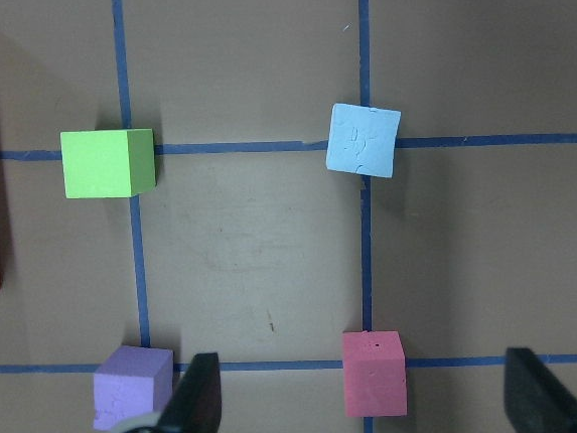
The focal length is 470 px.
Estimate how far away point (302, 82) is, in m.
0.464
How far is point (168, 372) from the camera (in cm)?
49.4
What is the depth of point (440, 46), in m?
0.458
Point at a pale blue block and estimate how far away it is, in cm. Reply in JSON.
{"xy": [362, 131], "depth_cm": 41.2}
